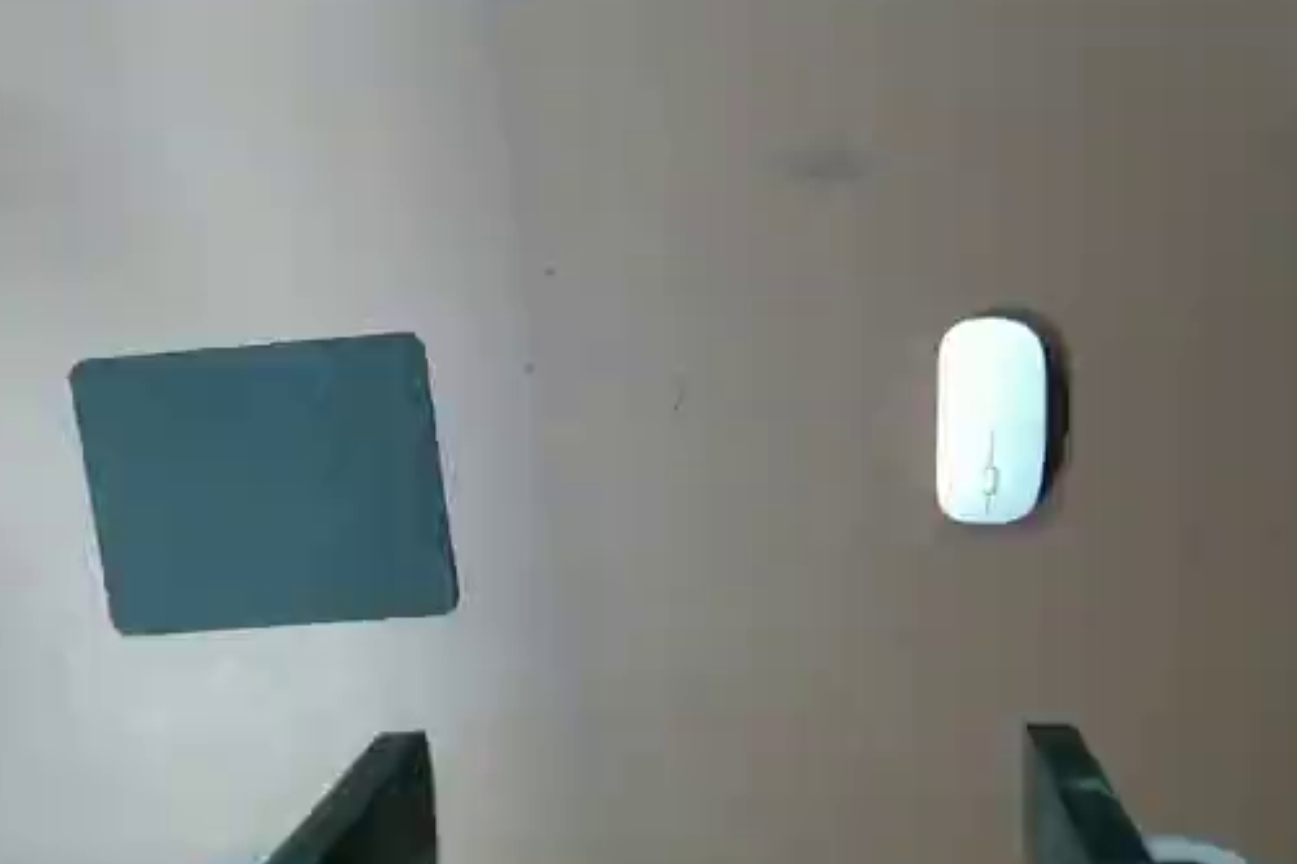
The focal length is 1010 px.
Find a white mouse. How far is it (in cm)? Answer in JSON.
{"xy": [992, 359], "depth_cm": 53.4}
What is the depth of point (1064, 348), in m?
0.55
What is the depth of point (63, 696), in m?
0.59
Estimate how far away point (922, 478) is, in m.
0.56
